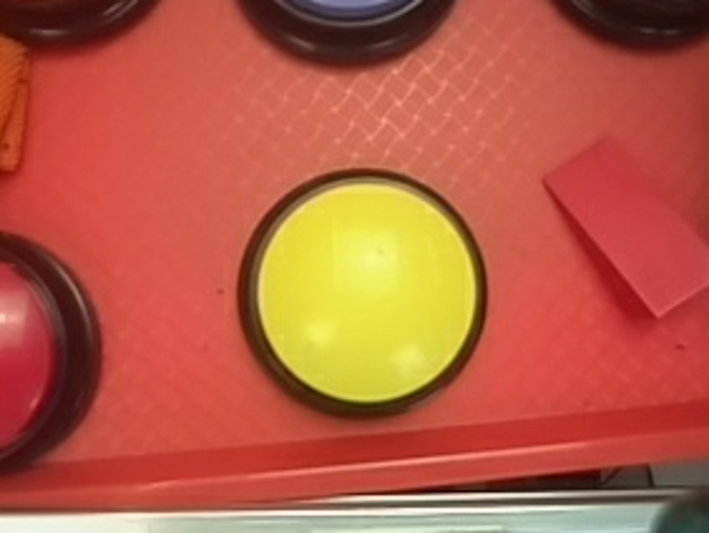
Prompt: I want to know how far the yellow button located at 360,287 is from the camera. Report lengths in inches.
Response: Roughly 10.7 inches from the viewpoint.

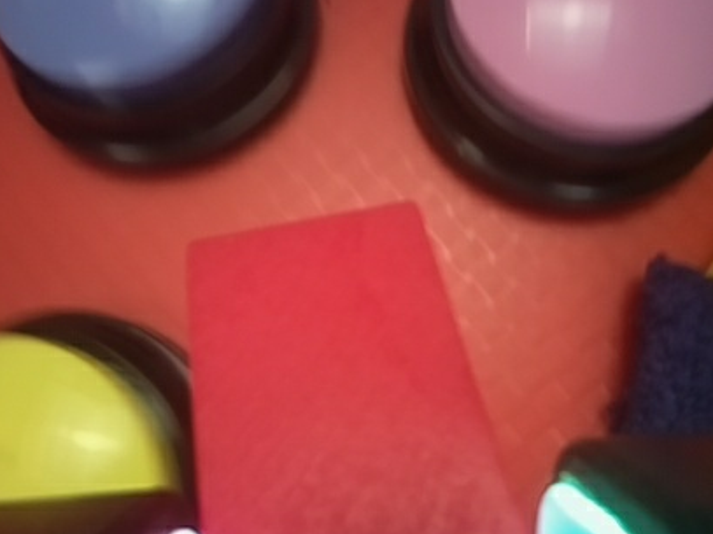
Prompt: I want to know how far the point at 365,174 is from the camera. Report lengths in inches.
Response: Roughly 6.2 inches from the viewpoint.

